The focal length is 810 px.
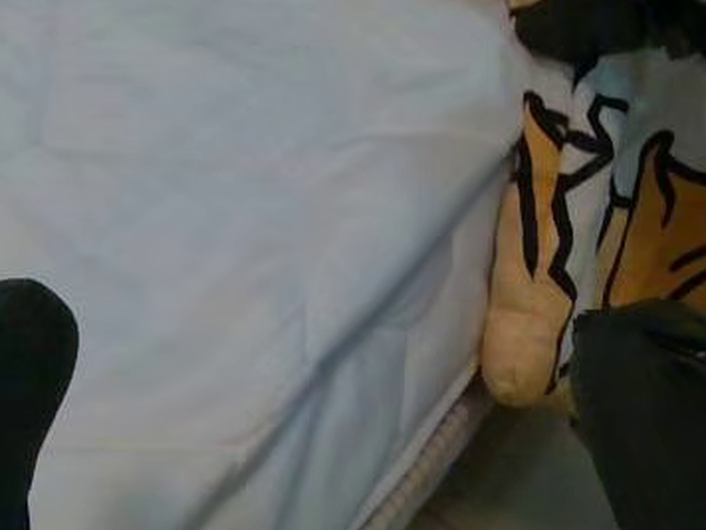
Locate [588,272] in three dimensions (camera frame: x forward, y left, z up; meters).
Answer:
(0.331, -0.091, -0.003)

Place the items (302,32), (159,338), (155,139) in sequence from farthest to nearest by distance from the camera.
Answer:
(302,32), (155,139), (159,338)

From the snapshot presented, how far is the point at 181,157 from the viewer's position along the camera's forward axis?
0.284 m

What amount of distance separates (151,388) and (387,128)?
14.2 centimetres

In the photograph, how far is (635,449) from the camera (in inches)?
3.49

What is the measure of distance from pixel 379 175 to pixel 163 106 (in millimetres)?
85

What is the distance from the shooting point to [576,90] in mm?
334

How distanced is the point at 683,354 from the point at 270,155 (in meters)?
0.225

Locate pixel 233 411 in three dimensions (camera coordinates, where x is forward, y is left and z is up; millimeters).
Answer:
(240, 36, -44)

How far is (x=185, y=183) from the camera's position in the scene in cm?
27.9

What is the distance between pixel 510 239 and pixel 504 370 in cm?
5.1

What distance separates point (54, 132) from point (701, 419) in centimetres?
25.0

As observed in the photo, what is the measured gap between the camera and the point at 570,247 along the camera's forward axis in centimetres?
32.2

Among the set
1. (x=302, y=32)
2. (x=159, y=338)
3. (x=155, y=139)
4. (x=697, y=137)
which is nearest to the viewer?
(x=159, y=338)

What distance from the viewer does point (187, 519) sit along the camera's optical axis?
0.731 ft

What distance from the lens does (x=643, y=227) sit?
16.31 inches

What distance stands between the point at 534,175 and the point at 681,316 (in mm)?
239

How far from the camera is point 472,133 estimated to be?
0.326m

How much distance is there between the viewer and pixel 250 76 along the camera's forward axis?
12.44 inches

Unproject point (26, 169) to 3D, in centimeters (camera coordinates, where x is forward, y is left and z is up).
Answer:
(26.5, 11.2, 3.3)

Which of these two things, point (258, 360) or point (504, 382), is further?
point (504, 382)

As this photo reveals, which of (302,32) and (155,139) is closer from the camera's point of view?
(155,139)

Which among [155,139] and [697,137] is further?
[697,137]
